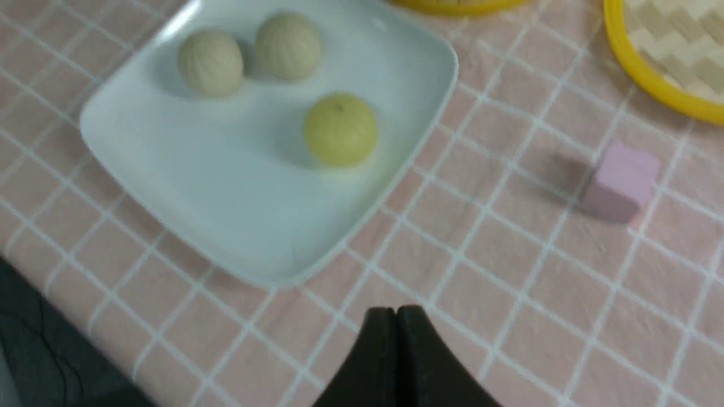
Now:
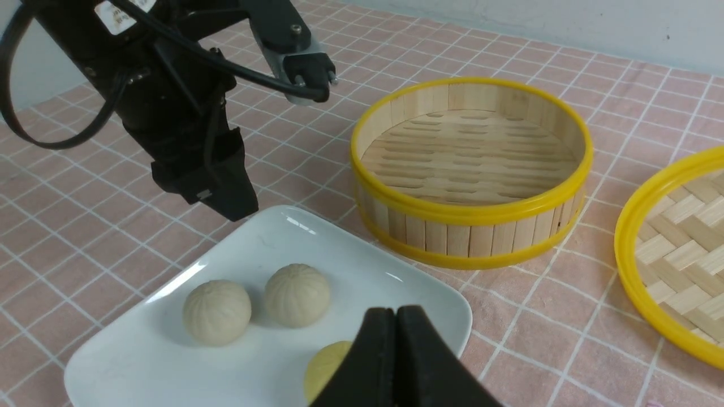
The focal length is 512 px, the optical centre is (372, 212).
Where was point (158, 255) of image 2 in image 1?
[140, 5]
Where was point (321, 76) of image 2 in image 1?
moved
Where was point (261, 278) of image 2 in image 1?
[249, 29]
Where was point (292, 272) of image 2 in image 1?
[280, 20]
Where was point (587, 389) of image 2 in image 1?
[555, 130]
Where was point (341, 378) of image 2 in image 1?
on the gripper
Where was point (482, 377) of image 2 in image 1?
[463, 128]
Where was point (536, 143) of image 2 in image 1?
out of view
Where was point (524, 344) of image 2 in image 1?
[505, 93]
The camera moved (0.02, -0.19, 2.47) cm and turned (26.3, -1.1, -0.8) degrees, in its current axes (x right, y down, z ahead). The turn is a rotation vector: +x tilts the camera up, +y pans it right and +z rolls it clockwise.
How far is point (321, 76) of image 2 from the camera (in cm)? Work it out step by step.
In image 1: it moved, so can't triangulate
Depth by eye ~ 30.4 cm
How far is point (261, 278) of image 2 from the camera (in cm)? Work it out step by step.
In image 1: (249, 29)
Lens distortion: small
Corrected for the turn = (249, 29) rotated by (-26.3, 1.1, 0.8) degrees = (266, 270)
Parallax in y = 270 - 278 = -8 px, too small to triangulate
Depth by eye ~ 45.7 cm
